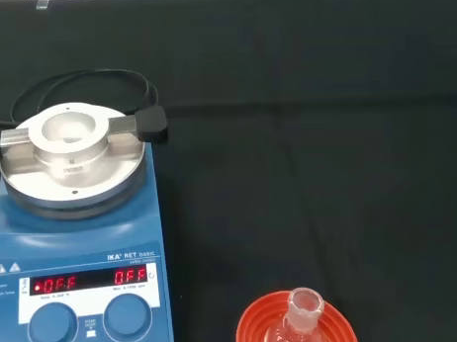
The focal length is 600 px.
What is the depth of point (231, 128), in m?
0.756
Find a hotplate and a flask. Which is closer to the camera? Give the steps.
Hotplate: pixel (78, 246), depth ≈ 54.8 cm
Flask: pixel (299, 340), depth ≈ 46.4 cm
Depths: 46.4 < 54.8
Answer: flask
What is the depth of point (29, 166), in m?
0.577
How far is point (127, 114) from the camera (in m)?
0.782
